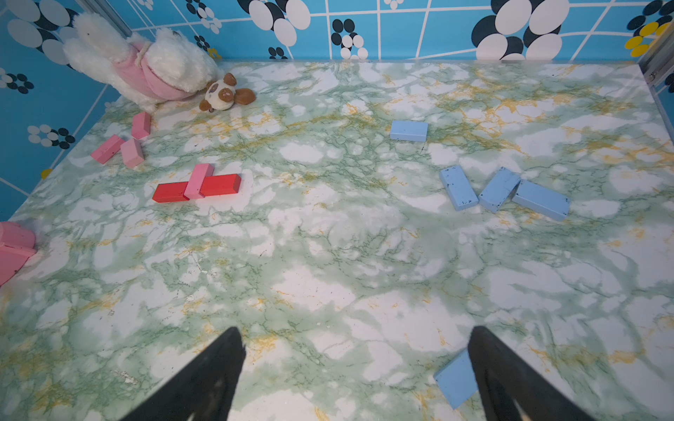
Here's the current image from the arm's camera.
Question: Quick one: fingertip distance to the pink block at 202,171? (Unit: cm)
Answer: ~42.9 cm

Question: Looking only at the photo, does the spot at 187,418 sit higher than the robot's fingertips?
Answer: no

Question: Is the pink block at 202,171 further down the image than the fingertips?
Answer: no

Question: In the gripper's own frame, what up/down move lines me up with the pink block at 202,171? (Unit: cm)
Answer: down by 4.7 cm

